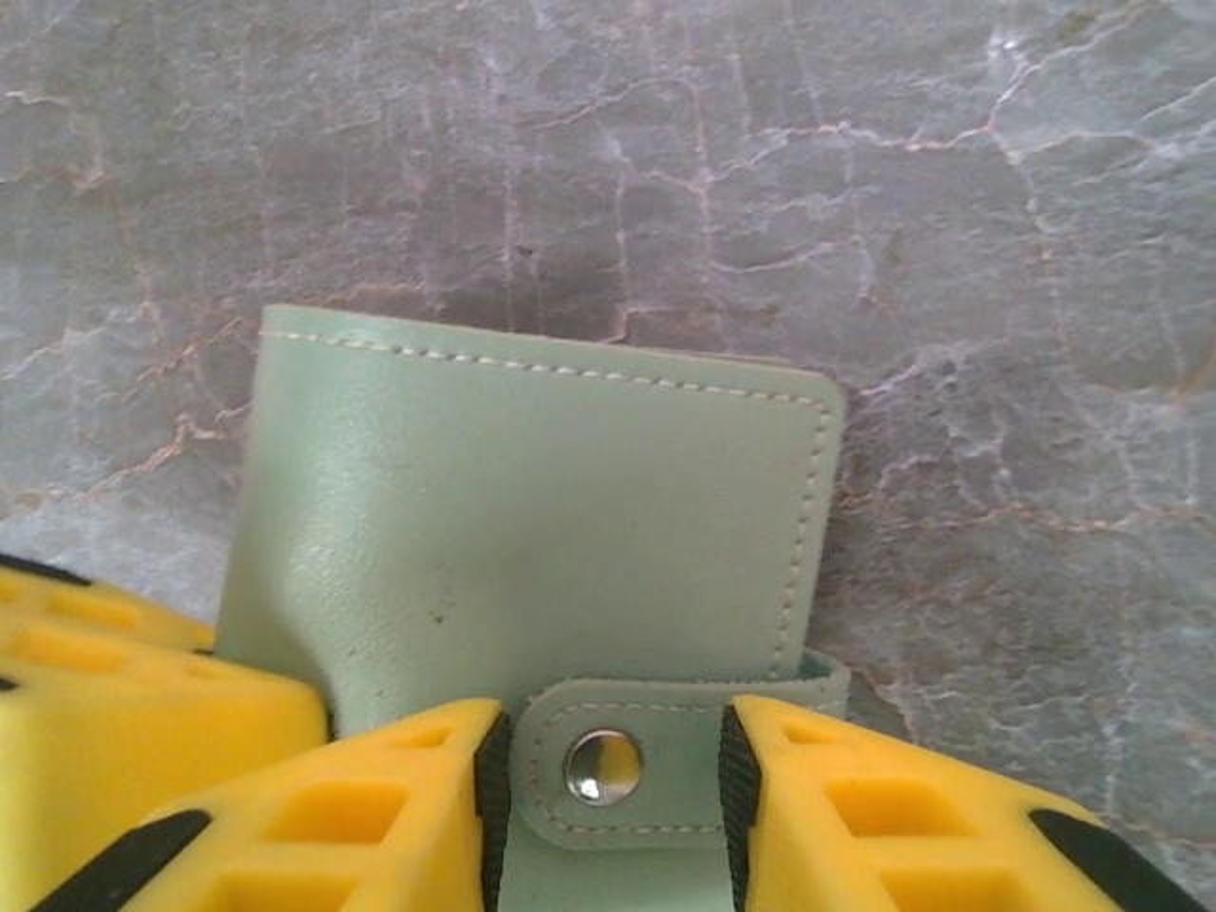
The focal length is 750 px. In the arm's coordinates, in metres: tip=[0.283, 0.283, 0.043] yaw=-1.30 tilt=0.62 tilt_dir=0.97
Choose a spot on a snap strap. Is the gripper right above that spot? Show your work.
Snap strap: at (656, 722)
Going straight down, the gripper lands at: (618, 729)
Error right in the image ~ 0.006 m
Error up in the image ~ 0.003 m
Image right, in the arm's axes = (cos(yaw), sin(yaw)) = (cos(-1.30), sin(-1.30)) = (0.267, -0.964)
Image up, in the arm's axes = (-sin(yaw), cos(yaw)) = (0.964, 0.267)
Move = error right * image right + error up * image up = 0.006 * (0.267, -0.964) + 0.003 * (0.964, 0.267) = (0.004, -0.005) m
Target = tip + move = (0.283, 0.283) + (0.004, -0.005) = (0.287, 0.278) m
Length of the move = sqrt(0.004**2 + (-0.005)**2) = 0.006 m
Lined up (within 0.02 m)? 0.006 < 0.02, so yes
